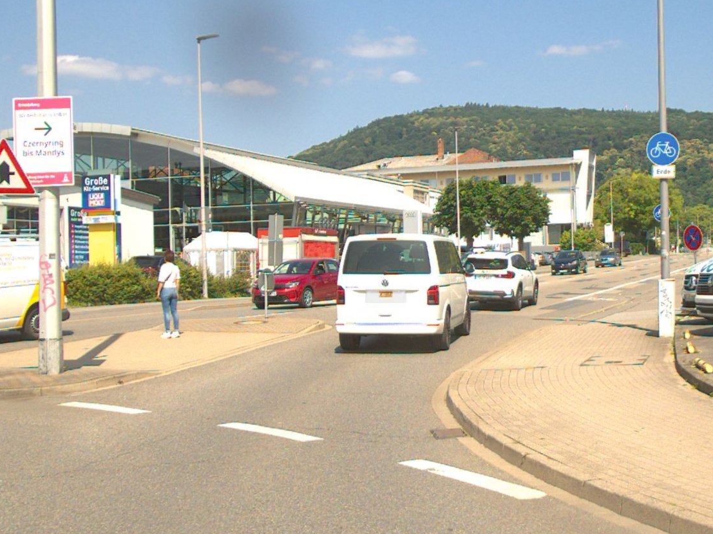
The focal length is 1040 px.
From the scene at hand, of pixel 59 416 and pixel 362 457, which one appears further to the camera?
pixel 59 416

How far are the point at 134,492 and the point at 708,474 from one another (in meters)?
3.94

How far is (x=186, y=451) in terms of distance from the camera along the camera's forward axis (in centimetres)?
899

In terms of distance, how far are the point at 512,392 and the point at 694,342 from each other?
16.7 ft

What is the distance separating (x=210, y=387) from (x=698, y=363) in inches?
251

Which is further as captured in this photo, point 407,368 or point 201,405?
point 407,368

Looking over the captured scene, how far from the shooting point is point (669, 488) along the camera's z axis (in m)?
6.64

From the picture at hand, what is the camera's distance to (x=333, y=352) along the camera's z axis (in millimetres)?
18275

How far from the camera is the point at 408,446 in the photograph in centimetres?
906

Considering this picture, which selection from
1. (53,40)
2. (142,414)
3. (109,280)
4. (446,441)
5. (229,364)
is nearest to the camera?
(446,441)

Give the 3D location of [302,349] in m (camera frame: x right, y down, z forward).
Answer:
(-0.97, 1.41, 18.89)

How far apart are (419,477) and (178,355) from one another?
11.2 metres

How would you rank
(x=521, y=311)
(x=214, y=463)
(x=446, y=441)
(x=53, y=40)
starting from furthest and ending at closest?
(x=521, y=311) → (x=53, y=40) → (x=446, y=441) → (x=214, y=463)

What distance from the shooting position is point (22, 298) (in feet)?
68.3

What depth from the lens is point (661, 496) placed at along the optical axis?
6347 mm

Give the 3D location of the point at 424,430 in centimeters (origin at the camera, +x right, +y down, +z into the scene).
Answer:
(64, 149, 989)

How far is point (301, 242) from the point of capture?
51.7 metres

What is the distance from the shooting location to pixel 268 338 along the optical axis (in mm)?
20654

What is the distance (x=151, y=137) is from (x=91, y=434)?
60.1m

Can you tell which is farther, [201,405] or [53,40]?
[53,40]

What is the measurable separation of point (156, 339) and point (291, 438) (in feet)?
39.8

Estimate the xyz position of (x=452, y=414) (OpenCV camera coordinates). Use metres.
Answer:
(1.00, 1.46, 10.79)

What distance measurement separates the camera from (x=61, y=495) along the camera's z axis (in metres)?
7.33
